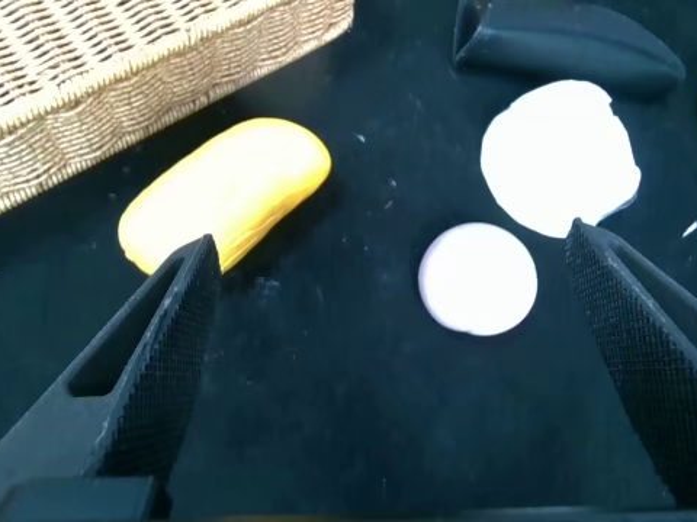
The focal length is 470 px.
Prompt: From where this photo was taken, how far away is the surface at (340, 279)?
Response: Somewhere near 285 millimeters.

Prompt: Which is the far one, the surface at (102, 221) or the surface at (429, 197)?
Response: The surface at (429, 197) is the farther one.

Prompt: If you measured straight from the surface at (55, 51) to the surface at (495, 50) with a ruler, what would you get?
Response: About 270 millimeters, straight-line.

Prompt: need distance the surface at (340, 279) to the surface at (430, 90)
Response: Around 156 millimeters.

Prompt: Which of these is closer to the viewer: the surface at (198, 171) or the surface at (430, 90)?
Response: The surface at (198, 171) is closest.

Prompt: Estimate the distance between the camera and the surface at (495, 50).
Response: Roughly 327 millimeters from the viewpoint.

